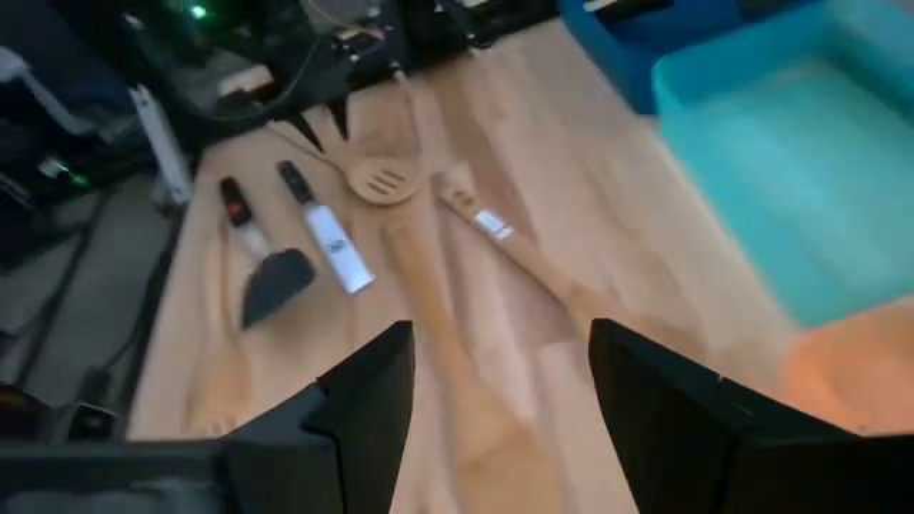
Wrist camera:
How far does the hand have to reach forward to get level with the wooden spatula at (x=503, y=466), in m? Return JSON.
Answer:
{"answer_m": 0.145}
